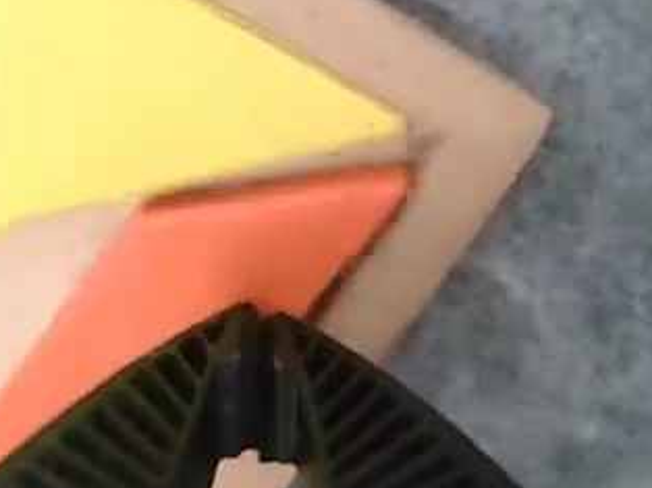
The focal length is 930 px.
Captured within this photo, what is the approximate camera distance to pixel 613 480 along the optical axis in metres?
0.144

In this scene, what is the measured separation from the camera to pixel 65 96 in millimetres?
110

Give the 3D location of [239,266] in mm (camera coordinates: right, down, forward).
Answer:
(-11, 3, 121)

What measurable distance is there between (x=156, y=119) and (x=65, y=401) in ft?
0.148

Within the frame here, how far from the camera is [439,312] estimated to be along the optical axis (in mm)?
133

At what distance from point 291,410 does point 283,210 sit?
0.024 m

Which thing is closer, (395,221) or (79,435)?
(79,435)

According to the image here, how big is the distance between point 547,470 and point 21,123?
90mm

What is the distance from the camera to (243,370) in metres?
0.113

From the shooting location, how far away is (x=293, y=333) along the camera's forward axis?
117mm

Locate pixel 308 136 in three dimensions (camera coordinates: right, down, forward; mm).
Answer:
(-2, -13, 113)

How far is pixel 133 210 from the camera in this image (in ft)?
0.406

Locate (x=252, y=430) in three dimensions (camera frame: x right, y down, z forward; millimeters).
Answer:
(-9, 23, 117)

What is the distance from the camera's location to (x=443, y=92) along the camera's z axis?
11.2 centimetres

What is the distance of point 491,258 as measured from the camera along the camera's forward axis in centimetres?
13.0

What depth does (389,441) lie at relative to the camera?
0.331 ft

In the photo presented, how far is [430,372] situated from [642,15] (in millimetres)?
57

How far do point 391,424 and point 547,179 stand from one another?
44mm

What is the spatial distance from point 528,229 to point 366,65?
35 mm

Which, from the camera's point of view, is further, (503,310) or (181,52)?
(503,310)
